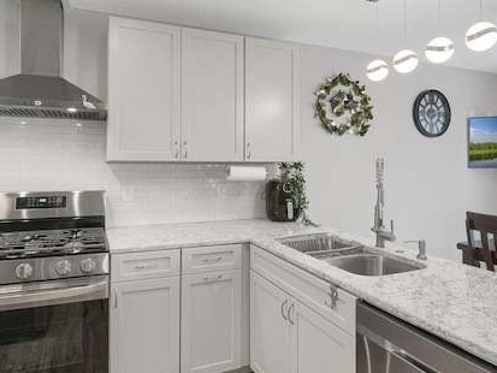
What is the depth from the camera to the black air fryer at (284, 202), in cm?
293.2
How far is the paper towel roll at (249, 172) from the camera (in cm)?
281.4
